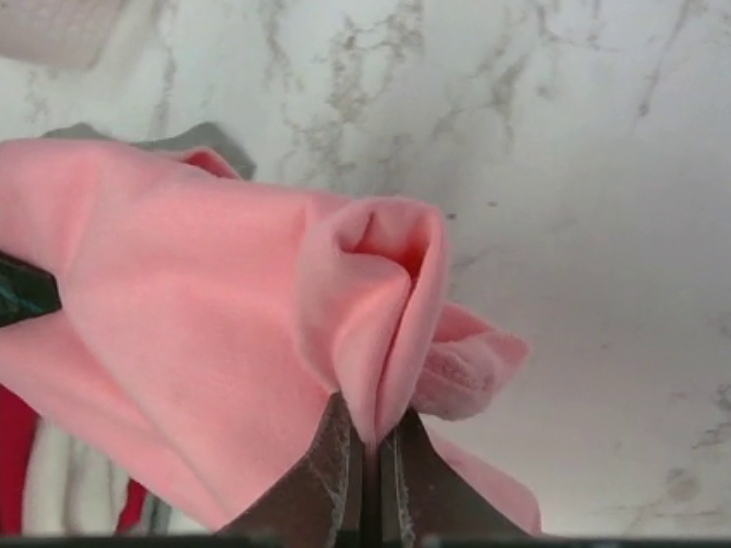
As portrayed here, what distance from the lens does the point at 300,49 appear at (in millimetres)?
439

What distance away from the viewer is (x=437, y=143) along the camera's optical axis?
0.372m

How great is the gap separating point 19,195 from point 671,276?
258 millimetres

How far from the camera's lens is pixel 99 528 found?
382 mm

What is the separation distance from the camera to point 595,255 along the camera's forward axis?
0.316 meters

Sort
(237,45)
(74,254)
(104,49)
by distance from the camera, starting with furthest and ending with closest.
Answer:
(104,49), (237,45), (74,254)

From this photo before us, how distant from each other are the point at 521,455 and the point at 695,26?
21.6cm

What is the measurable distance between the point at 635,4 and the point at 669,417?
0.652 feet

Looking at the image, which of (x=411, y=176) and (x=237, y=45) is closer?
(x=411, y=176)

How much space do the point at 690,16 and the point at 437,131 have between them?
0.133 m

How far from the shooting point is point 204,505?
0.189 m

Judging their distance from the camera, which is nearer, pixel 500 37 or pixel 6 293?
pixel 6 293

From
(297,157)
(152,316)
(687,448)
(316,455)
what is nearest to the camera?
(316,455)

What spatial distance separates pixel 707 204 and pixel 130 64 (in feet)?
1.387

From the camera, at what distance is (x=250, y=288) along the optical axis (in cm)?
16.0

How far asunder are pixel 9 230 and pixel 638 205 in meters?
0.257

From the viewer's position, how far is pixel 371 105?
1.314ft

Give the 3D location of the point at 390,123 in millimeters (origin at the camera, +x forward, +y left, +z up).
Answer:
(391, -15, 86)

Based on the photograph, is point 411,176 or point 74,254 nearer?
point 74,254

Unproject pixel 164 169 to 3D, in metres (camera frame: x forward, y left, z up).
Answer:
(0.183, 0.053, 0.028)

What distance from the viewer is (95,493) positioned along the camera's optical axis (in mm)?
380

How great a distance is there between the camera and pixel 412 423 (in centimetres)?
12.1

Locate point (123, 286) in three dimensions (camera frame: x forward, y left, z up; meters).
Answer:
(0.190, 0.068, -0.004)
